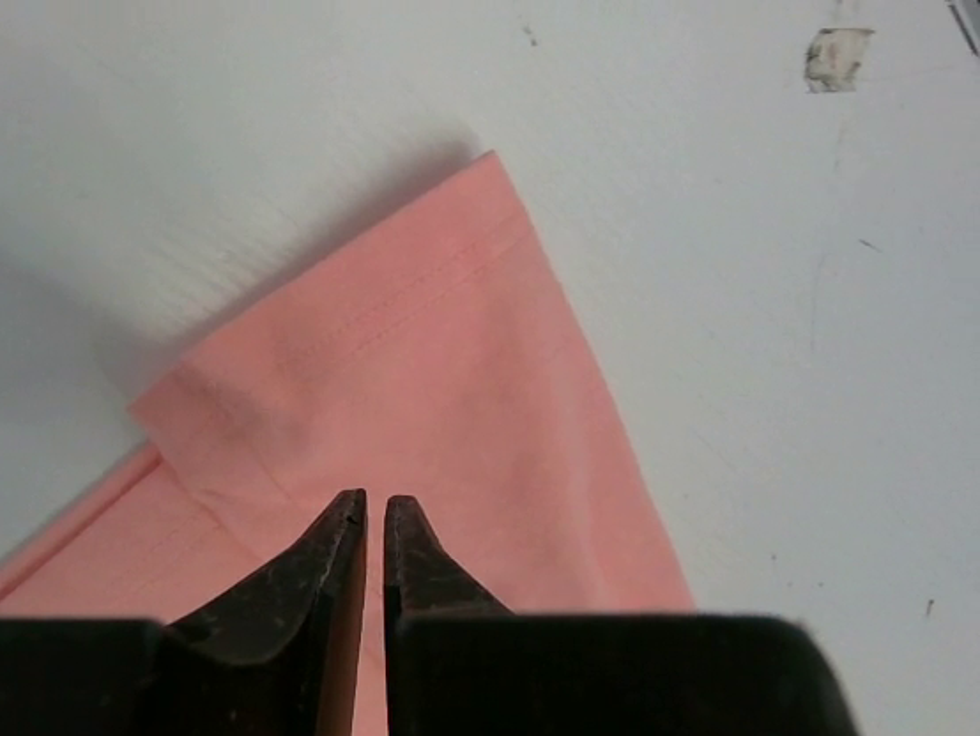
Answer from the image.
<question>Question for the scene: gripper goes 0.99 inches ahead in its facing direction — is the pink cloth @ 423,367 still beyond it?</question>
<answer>Yep</answer>
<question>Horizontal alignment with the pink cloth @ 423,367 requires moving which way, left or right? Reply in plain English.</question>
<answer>Looks like right.</answer>
